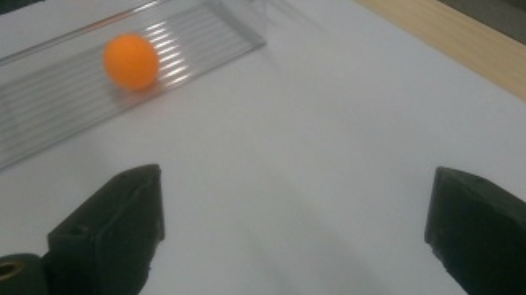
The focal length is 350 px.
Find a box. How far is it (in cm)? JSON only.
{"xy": [15, 95], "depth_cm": 28.2}
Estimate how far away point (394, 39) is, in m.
0.311
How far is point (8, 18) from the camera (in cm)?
26.6
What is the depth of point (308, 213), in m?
0.216
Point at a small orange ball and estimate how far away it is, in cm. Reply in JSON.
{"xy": [131, 57], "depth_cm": 25.6}
